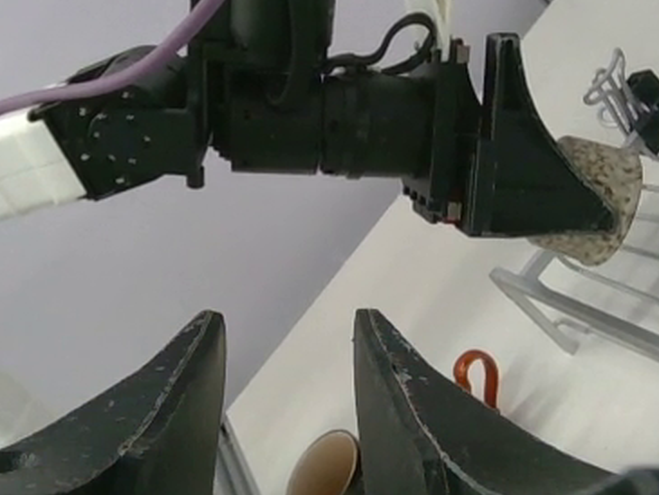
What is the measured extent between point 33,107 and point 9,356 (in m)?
0.56

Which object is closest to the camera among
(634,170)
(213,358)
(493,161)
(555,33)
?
(213,358)

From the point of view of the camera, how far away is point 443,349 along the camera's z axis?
61.0cm

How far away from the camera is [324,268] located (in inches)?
36.37

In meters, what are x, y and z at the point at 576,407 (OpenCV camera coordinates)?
(0.159, 0.103, 0.464)

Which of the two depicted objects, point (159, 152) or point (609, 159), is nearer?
point (159, 152)

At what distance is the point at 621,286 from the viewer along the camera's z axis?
0.50 metres

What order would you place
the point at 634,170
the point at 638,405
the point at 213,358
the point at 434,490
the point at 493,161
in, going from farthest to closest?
the point at 638,405 → the point at 634,170 → the point at 493,161 → the point at 213,358 → the point at 434,490

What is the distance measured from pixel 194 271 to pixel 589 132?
0.48 meters

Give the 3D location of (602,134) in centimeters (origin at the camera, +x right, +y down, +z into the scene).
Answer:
(24.1, -10.0, 62.9)

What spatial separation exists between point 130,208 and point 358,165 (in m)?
0.53

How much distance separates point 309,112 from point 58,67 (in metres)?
0.53

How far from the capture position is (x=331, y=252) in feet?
3.02

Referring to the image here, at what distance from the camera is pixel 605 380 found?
0.46 m

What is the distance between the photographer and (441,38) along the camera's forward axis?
1.175 feet

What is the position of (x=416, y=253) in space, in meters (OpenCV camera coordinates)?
(0.090, 0.006, 0.749)

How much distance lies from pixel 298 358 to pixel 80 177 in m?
0.48

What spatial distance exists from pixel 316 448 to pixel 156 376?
0.43 meters

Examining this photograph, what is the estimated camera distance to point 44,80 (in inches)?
30.62

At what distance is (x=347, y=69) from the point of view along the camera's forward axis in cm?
36.7

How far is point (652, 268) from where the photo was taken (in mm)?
489

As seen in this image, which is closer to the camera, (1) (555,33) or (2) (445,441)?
(2) (445,441)

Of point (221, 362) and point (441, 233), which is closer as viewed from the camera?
point (221, 362)
